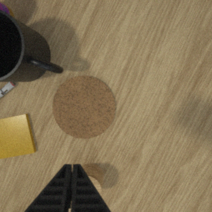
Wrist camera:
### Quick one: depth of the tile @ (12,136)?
The depth is 35.6 cm.

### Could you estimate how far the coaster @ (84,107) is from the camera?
Roughly 34.9 cm.

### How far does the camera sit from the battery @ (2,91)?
34.7 cm, roughly.

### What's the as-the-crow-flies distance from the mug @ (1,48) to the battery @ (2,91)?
~6.8 cm

